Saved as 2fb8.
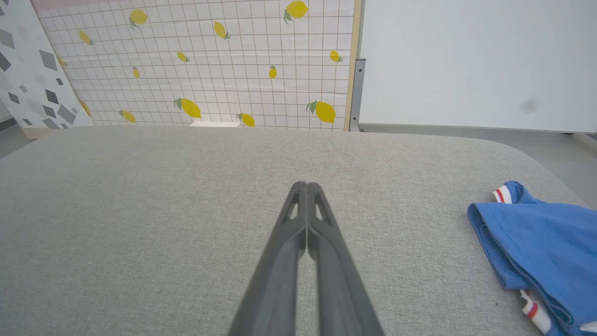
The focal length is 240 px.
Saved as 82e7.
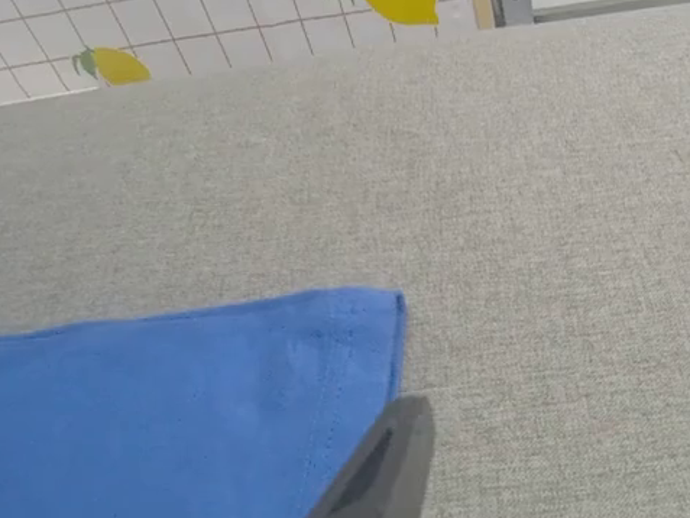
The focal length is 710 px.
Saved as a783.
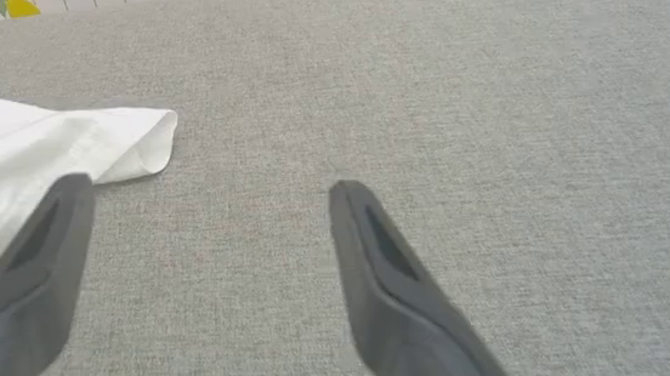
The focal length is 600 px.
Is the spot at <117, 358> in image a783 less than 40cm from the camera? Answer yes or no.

Yes

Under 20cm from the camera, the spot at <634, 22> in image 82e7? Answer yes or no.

No

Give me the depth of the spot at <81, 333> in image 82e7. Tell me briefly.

Maybe 24.1cm.

